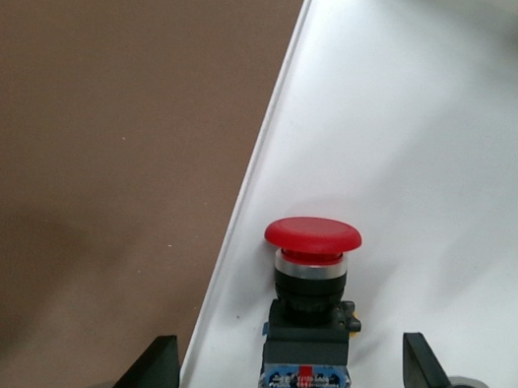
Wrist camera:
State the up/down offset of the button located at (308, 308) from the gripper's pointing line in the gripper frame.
up 18 mm
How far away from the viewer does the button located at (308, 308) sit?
roughly 152 mm
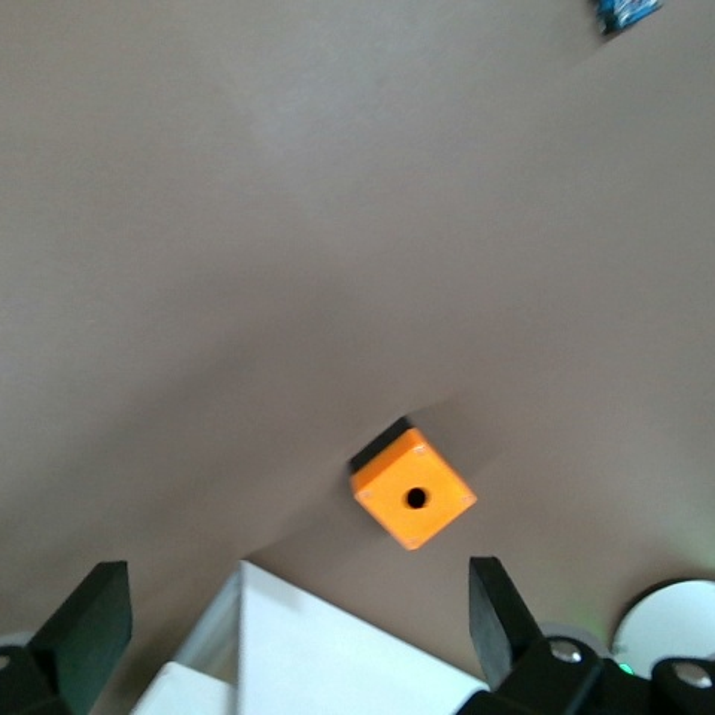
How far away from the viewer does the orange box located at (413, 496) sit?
roughly 503 mm
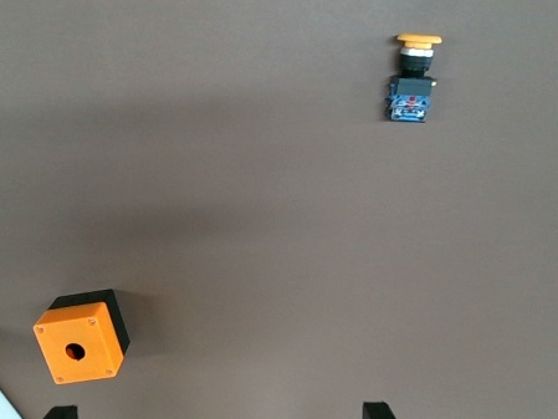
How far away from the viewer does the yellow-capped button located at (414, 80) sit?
roughly 439 mm
